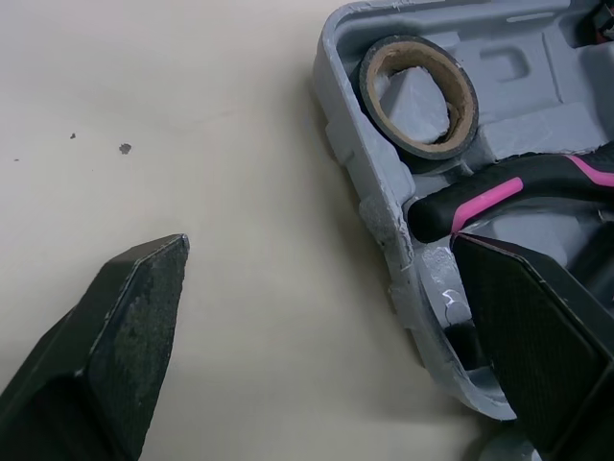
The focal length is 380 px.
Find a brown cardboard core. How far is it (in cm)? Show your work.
Location: (427, 150)
Edge pixels: (395, 43), (448, 150)
Apparent span = √((448 - 395)² + (150 - 43)²) = 119 px
True span ≈ 3.6 cm
Depth = focal length · true span / apparent span = 380 · 3.6 / 119 = 11.5 cm
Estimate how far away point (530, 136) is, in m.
0.121
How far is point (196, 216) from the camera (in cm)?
10.1
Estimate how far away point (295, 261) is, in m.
0.105
